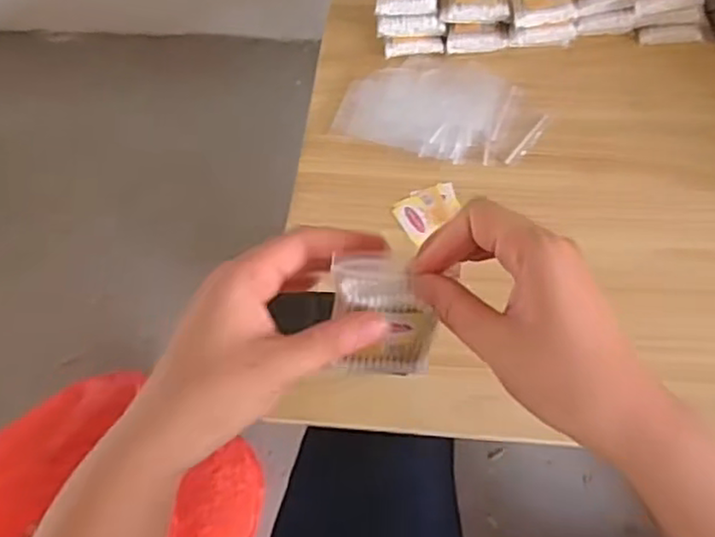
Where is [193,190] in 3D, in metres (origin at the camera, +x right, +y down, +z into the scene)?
(-0.362, -0.181, 1.542)

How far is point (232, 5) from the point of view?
175.1 cm

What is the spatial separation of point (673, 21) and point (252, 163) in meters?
1.078

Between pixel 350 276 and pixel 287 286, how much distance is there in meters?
0.076

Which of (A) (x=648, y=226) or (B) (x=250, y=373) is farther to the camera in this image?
(A) (x=648, y=226)

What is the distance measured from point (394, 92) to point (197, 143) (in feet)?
3.159

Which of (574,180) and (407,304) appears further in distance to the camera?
(574,180)

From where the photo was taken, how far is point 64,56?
1.440 m

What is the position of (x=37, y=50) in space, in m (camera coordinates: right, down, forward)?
(-0.665, -0.463, 1.434)

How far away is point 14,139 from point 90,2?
50.7 cm

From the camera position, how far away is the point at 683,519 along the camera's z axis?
0.923 feet

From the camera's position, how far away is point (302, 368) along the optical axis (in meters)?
0.342

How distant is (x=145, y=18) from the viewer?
175.2 cm

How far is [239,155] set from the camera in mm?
1541

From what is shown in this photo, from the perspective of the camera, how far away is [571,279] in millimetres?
298

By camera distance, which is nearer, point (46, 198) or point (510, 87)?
point (510, 87)

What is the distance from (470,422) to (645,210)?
241mm

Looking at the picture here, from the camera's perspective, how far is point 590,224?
593mm

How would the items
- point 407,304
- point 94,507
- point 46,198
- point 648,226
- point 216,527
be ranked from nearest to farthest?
1. point 94,507
2. point 407,304
3. point 648,226
4. point 216,527
5. point 46,198

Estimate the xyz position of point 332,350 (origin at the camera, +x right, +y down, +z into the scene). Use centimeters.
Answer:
(-1.1, 3.8, 34.6)

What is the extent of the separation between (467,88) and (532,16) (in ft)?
0.300

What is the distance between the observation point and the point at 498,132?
620 millimetres

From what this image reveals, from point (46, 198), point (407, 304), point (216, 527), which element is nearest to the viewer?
point (407, 304)
